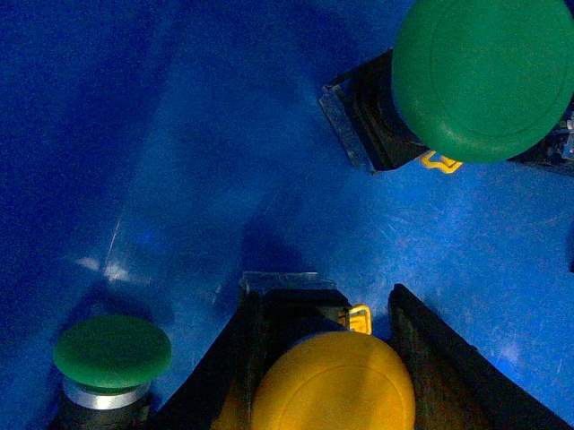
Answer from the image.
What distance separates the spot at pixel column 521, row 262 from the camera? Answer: Approx. 16.6 centimeters
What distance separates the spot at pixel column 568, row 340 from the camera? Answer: Approx. 17.3 centimeters
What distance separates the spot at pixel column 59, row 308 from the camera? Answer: Approx. 13.6 centimeters
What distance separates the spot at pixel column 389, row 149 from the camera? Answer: Approx. 11.6 centimeters
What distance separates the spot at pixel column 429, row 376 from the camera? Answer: Approx. 7.2 centimeters
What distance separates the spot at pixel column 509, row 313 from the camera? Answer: Approx. 16.7 centimeters
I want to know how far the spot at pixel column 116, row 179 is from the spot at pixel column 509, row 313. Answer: Approx. 18.3 centimeters
